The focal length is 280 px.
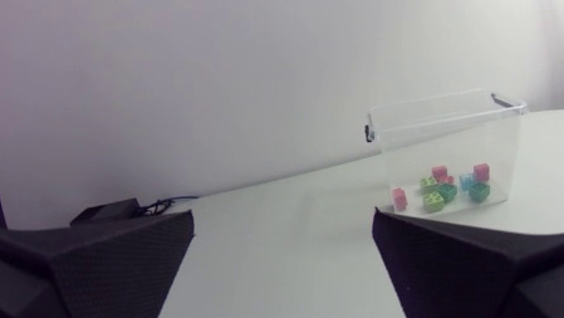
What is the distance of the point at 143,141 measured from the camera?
775 millimetres

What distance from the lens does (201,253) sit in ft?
1.772

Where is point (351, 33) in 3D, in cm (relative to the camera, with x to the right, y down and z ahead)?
(18.4, -33.2, 68.9)

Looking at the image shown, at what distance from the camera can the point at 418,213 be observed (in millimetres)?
454

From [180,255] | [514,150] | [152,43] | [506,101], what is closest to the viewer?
[180,255]

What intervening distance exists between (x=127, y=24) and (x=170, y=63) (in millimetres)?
186

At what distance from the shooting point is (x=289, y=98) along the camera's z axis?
74.6cm

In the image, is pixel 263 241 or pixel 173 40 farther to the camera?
pixel 173 40

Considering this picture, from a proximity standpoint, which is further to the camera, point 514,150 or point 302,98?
point 302,98

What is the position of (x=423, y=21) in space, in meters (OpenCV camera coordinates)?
(0.408, -0.387, 0.674)

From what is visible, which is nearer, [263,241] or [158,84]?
[263,241]

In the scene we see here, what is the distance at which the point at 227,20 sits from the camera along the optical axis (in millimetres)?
671

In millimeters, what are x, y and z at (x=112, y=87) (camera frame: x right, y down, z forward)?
(-502, -206, 715)

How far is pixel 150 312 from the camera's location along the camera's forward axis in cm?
6.9

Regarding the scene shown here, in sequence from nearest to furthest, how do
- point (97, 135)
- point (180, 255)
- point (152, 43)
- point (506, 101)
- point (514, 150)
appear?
point (180, 255), point (514, 150), point (506, 101), point (152, 43), point (97, 135)

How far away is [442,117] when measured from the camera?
1.679ft

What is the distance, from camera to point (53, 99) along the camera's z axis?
2.347 ft

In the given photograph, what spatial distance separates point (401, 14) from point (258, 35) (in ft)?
1.326

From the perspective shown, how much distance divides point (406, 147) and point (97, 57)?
33.17 inches

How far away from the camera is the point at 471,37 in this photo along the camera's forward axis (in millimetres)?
683

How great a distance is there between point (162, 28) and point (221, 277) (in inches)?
25.09

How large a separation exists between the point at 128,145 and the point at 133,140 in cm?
2.6

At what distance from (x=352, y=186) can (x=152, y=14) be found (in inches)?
27.40
